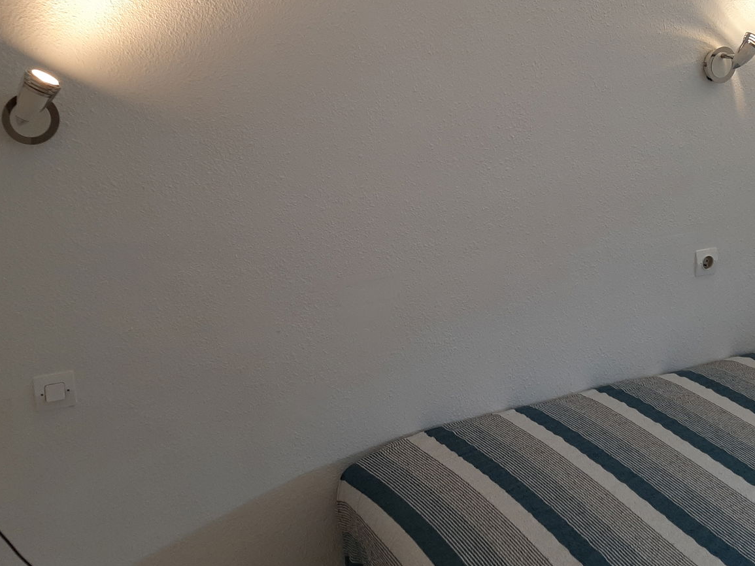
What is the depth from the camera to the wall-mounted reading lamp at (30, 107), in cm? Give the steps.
Opposite edges: (30, 69), (30, 145)
Actual size across the line of sight ≈ 15.2 cm
Apparent size = 145 - 69 = 76 px
Focal length ≈ 790 px
Distance = focal length · actual size / apparent size = 790 · 15.2 / 76 = 158.0 cm
